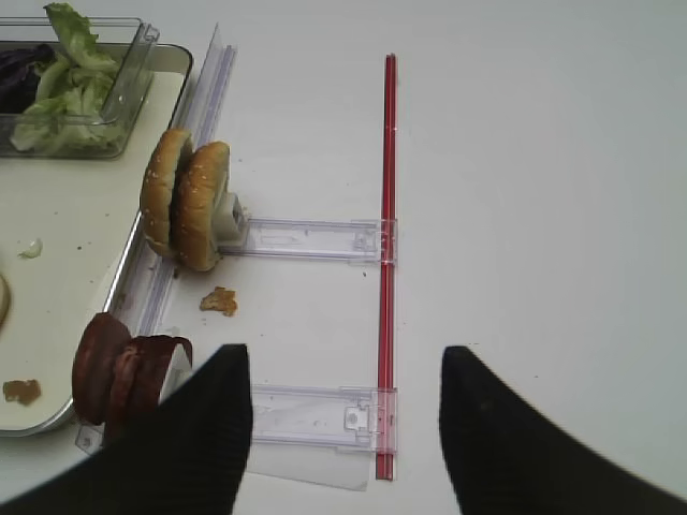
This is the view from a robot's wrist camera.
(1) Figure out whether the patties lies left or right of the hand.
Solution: left
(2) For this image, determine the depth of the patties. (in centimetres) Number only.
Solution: 28.3
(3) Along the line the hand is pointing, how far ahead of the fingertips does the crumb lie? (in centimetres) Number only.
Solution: 23.2
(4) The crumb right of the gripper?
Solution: No
